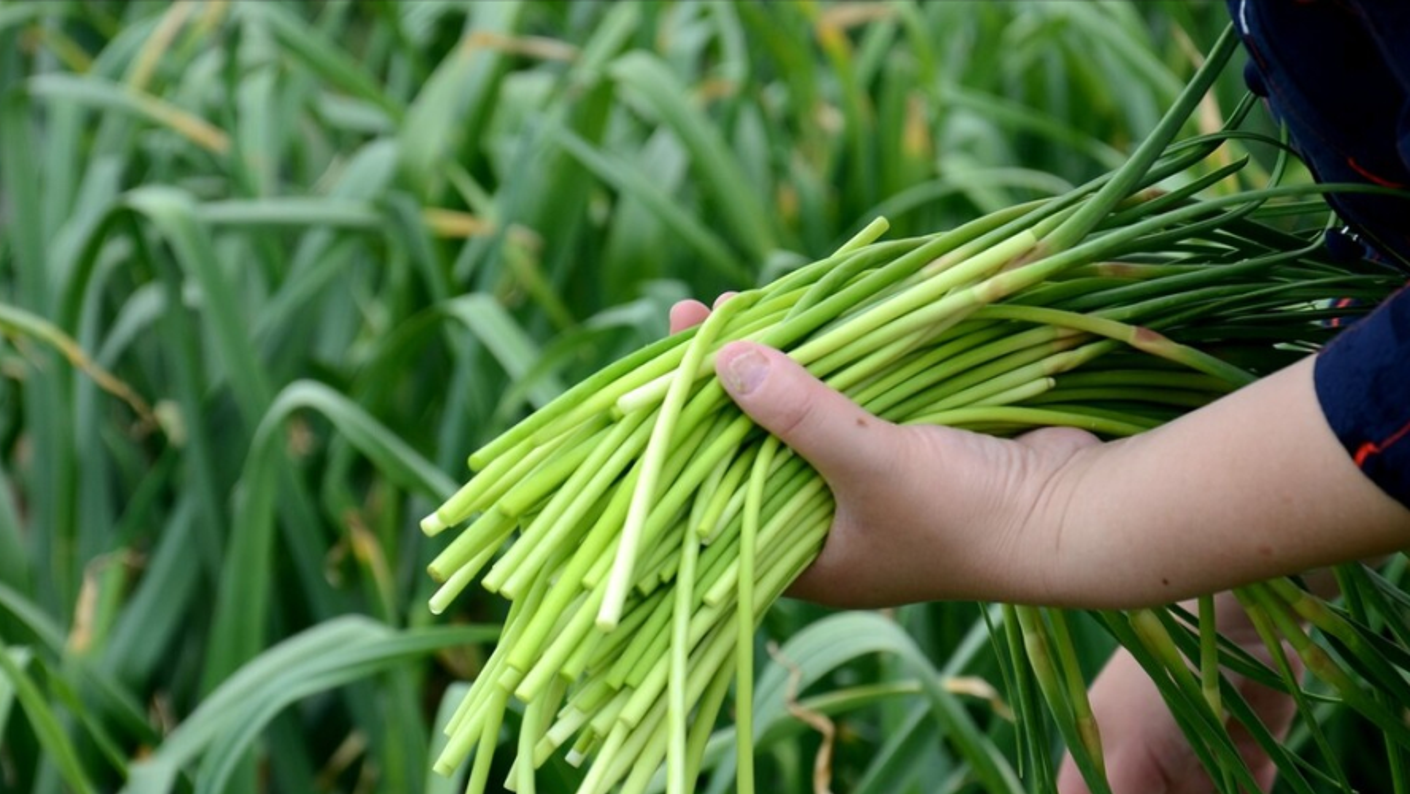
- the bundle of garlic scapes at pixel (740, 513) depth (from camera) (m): 0.766
